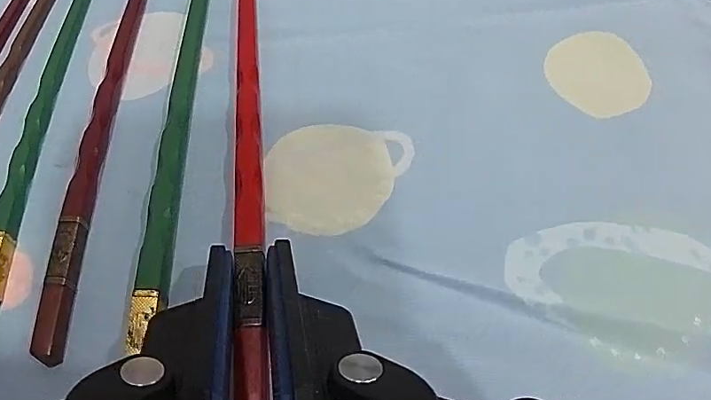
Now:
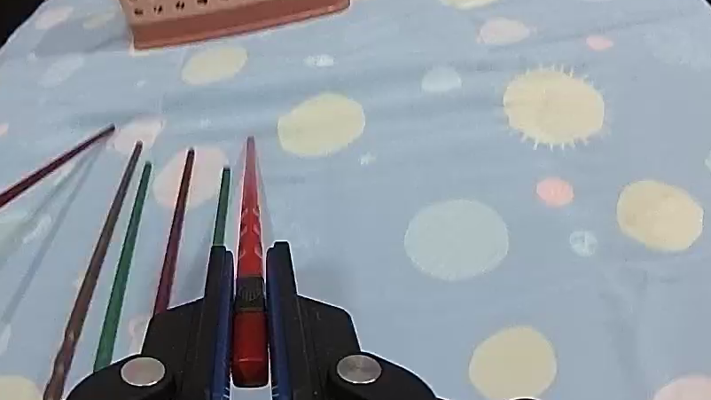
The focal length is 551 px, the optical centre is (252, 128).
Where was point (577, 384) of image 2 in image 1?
[678, 107]
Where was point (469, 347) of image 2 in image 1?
[542, 47]
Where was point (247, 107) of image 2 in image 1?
out of view
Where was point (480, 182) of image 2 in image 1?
out of view
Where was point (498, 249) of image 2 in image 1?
out of view
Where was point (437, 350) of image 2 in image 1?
[502, 47]
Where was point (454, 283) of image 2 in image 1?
out of view
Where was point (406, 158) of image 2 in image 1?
out of view
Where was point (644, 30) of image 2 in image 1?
out of view
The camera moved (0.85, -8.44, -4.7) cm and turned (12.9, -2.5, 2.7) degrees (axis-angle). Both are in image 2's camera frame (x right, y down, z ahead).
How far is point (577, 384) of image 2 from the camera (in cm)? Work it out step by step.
In image 1: (678, 107)
Lens distortion: too large to triangulate
Depth by eye ~ 16.9 cm
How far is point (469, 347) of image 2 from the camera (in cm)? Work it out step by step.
In image 1: (542, 47)
Lens distortion: too large to triangulate
Depth by eye ~ 19.9 cm
